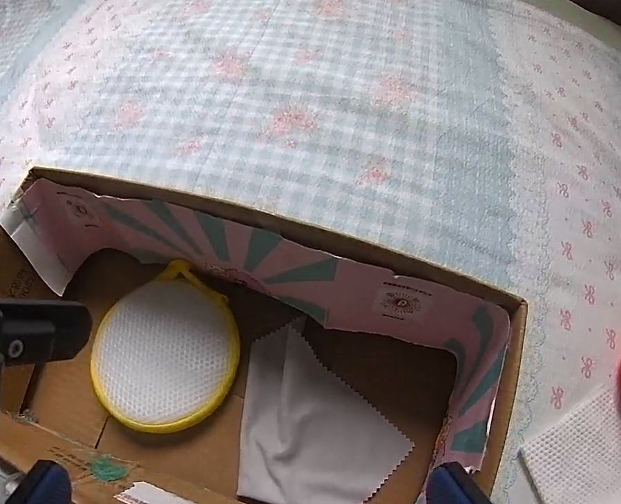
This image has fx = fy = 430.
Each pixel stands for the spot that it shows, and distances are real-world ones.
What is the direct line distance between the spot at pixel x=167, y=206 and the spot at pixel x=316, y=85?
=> Around 228 millimeters.
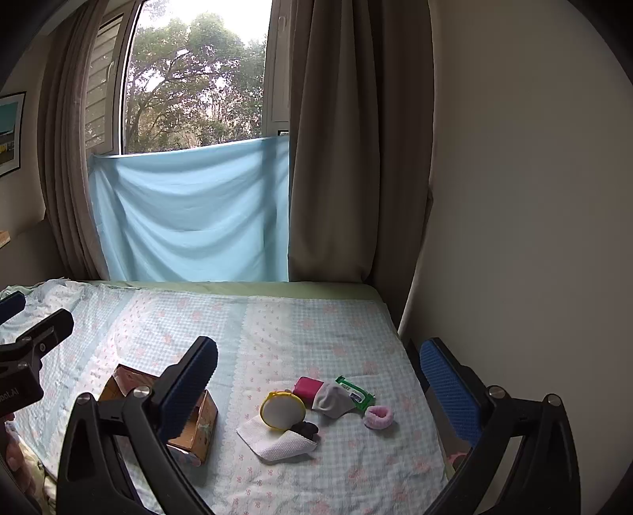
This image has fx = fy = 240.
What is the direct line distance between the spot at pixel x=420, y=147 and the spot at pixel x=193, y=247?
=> Around 1188 millimeters.
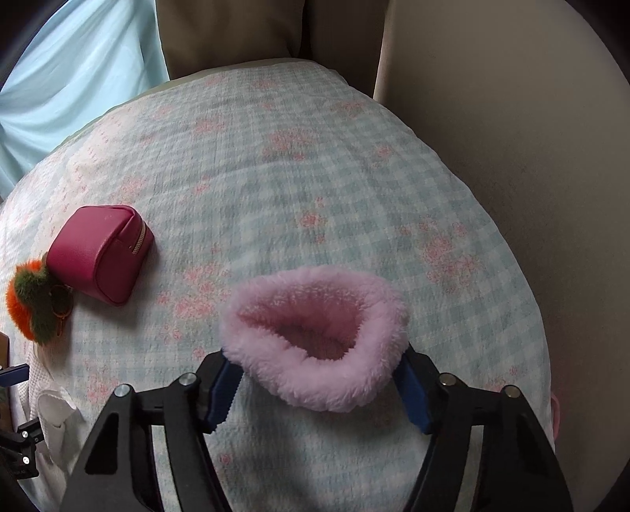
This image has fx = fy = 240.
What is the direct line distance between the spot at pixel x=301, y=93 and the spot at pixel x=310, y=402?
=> Around 340 millimeters.
